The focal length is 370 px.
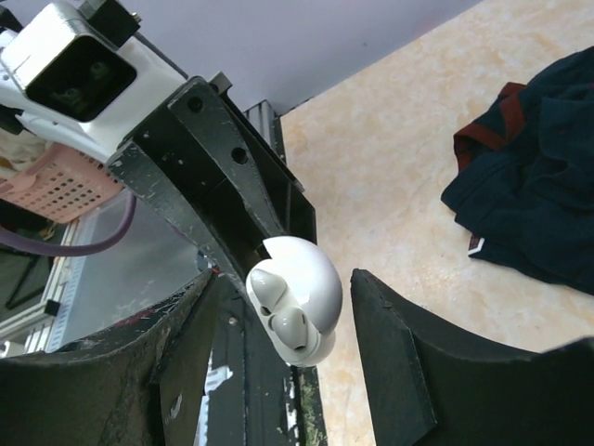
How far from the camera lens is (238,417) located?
1.312ft

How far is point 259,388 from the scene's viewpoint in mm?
408

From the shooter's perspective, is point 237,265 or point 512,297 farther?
point 512,297

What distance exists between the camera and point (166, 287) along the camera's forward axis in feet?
1.898

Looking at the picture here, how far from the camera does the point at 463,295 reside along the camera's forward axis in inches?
13.79

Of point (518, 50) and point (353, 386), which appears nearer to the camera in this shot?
point (353, 386)

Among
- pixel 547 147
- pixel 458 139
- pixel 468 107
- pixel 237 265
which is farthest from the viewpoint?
pixel 468 107

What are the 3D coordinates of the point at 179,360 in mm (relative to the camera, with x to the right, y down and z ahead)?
(-30, 34, 92)

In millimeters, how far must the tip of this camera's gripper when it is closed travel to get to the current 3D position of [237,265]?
36

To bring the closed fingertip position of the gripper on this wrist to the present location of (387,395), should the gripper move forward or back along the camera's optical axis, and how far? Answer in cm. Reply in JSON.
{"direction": "back", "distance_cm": 5.4}

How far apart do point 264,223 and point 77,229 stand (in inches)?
33.65

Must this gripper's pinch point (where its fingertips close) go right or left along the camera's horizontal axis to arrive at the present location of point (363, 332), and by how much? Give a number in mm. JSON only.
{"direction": "right", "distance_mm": 26}

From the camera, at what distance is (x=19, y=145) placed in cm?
68.6

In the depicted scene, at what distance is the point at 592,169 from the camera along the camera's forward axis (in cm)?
29.5

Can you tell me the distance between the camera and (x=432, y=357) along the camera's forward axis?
6.7cm

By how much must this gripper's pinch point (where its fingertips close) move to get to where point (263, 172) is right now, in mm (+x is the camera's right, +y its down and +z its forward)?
(-15, -51, 58)

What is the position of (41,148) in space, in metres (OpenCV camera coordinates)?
(-0.499, -0.152, 0.702)

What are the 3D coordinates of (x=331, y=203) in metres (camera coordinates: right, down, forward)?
(0.048, -0.031, 0.498)

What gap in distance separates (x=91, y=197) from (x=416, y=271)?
0.754 meters

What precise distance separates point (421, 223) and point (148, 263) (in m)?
0.467

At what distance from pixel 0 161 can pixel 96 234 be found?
0.225m

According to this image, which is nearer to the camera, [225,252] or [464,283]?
[225,252]

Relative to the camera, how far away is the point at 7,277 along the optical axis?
9.901ft

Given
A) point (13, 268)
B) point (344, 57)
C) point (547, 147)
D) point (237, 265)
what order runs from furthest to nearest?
point (13, 268), point (344, 57), point (547, 147), point (237, 265)

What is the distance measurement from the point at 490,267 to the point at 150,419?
352 millimetres

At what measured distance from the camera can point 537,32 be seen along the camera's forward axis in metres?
0.462

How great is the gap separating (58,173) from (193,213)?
73.1 cm
